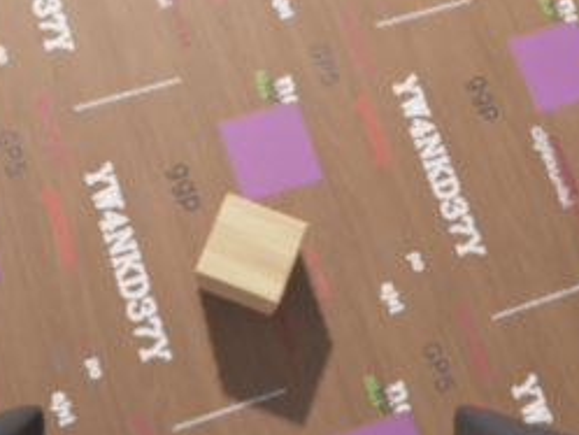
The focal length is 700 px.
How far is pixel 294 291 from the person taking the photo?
0.415 meters

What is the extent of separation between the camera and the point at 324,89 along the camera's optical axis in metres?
0.451

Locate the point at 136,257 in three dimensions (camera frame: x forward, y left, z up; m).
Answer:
(0.409, 0.091, -0.024)

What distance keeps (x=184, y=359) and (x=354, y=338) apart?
101 millimetres

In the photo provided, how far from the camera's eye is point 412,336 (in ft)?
1.367

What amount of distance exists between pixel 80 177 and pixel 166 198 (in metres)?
0.053

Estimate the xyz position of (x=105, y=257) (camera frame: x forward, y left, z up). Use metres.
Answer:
(0.407, 0.109, -0.024)

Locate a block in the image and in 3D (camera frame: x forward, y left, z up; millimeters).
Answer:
(249,254), at (370, 21, -20)

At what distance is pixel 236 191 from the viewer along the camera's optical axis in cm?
42.7

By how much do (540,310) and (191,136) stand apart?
0.240 meters

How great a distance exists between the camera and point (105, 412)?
0.384 m

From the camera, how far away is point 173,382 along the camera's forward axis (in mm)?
393

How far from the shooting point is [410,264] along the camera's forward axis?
1.405 feet

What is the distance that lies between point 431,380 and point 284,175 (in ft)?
0.498

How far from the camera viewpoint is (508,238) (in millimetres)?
440
